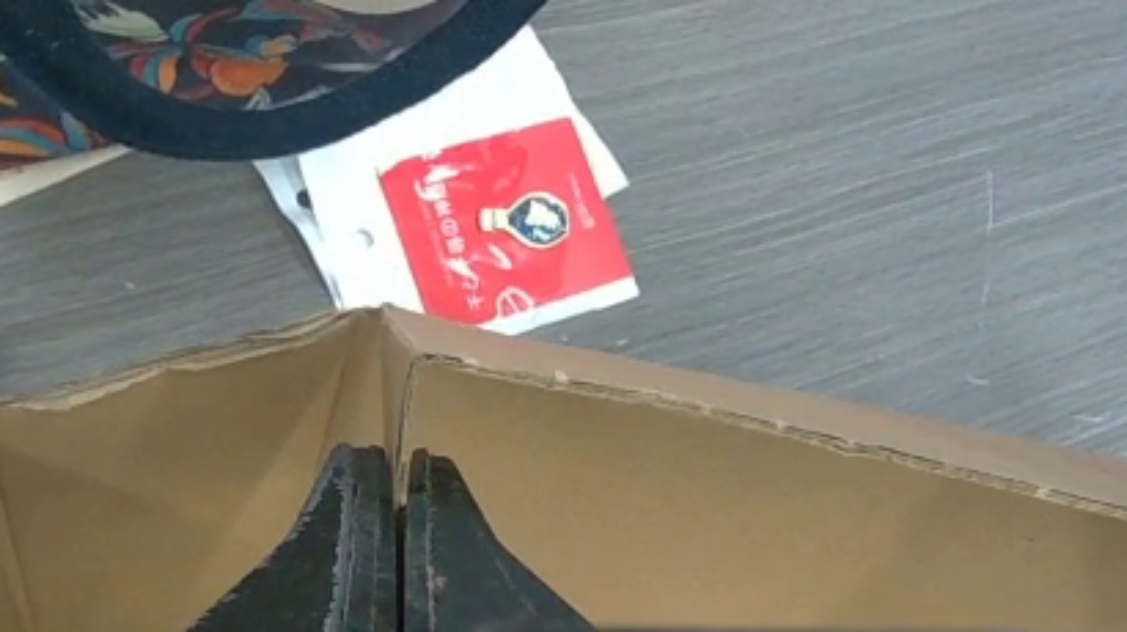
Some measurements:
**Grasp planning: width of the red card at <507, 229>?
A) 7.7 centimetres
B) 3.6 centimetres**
A) 7.7 centimetres

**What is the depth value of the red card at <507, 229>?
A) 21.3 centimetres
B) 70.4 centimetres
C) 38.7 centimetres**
C) 38.7 centimetres

